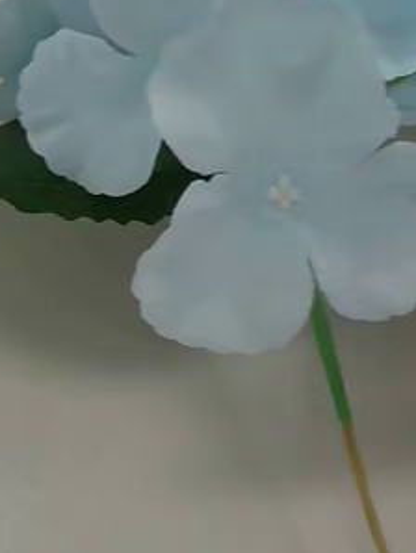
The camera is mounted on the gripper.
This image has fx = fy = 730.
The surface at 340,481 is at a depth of 214 mm.
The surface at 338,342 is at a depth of 221 mm.
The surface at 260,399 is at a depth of 214 mm.
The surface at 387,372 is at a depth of 222 mm.
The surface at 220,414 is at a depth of 211 mm.
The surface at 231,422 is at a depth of 211 mm.
